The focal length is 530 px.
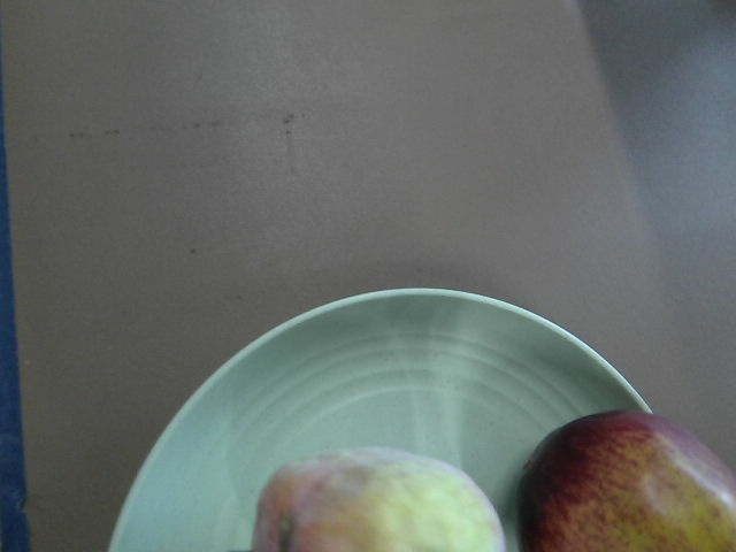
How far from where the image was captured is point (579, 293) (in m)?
0.254

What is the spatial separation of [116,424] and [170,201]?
0.094m

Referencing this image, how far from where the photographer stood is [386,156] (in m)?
0.251

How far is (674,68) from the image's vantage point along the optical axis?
11.36 inches

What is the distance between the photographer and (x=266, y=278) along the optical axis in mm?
231

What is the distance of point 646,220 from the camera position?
0.268 meters

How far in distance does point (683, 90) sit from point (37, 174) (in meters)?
0.321

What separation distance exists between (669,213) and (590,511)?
0.168 metres

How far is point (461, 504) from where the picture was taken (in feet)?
0.519

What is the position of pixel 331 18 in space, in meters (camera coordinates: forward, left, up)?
(0.260, 0.018, 0.125)

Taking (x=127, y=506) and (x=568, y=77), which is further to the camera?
(x=568, y=77)

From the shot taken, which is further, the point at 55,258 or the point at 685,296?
the point at 685,296

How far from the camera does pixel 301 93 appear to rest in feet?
0.820

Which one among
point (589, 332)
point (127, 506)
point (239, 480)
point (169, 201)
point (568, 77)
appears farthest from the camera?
point (568, 77)

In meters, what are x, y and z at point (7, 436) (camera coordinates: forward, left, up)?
(0.204, 0.140, -0.063)

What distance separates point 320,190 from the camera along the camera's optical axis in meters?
0.243

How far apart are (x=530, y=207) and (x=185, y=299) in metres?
0.165

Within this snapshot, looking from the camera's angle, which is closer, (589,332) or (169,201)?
(169,201)

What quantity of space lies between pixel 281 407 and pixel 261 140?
0.119 meters

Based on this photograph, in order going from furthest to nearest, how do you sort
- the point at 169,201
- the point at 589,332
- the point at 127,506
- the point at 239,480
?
the point at 589,332, the point at 169,201, the point at 239,480, the point at 127,506

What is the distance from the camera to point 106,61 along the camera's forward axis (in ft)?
0.779

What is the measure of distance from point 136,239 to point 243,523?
0.123 meters

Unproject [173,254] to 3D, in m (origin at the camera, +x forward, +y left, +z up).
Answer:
(0.227, 0.084, 0.008)
